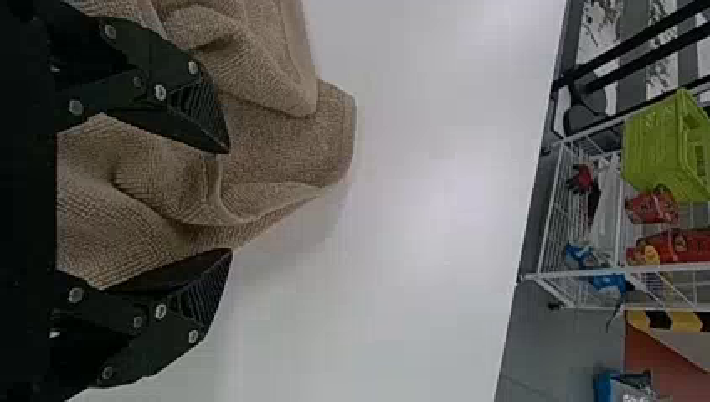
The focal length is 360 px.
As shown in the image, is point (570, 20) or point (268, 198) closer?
point (268, 198)

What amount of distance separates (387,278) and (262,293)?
89 millimetres

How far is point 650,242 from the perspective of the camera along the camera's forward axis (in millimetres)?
1176

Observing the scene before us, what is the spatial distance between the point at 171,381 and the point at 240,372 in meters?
0.035

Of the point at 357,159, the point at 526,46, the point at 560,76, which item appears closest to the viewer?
the point at 357,159

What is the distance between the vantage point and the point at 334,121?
25.2 centimetres

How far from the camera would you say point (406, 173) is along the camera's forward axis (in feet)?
0.956

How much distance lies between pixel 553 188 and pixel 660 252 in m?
0.467

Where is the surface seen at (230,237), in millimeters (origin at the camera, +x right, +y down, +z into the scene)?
(-73, 21, 203)

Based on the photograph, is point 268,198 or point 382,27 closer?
point 268,198

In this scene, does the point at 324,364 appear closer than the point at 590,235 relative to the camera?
Yes

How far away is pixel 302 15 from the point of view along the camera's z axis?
0.898 ft

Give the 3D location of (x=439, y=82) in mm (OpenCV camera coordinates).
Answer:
(73, -107, 334)

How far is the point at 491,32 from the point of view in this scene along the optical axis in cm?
39.2

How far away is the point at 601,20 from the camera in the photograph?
2420 millimetres

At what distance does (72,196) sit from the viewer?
0.152m

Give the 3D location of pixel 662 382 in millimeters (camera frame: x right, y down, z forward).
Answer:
(1467, 891, 1755)

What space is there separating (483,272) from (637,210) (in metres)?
1.229

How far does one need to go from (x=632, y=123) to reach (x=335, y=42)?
4.964 ft

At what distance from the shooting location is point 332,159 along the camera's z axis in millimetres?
250

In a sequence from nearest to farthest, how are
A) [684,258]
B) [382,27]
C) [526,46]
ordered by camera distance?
[382,27] < [526,46] < [684,258]

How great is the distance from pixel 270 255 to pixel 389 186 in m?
0.105

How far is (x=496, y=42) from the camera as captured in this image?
1.284ft
